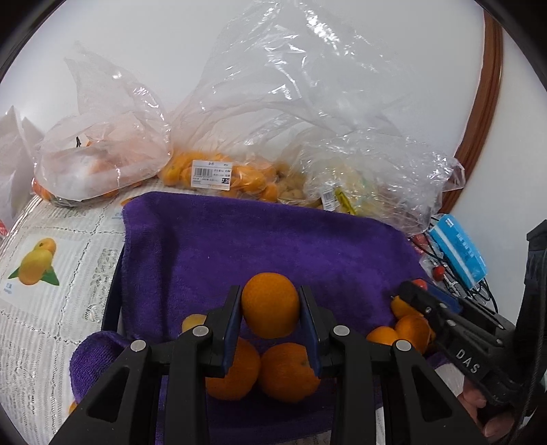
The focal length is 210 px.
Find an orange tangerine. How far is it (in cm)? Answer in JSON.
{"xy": [270, 304], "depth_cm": 9.6}
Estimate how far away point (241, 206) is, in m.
0.216
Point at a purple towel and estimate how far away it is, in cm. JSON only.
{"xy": [274, 239], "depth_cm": 23.3}
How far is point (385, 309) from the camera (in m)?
0.198
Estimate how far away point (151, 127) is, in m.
0.139
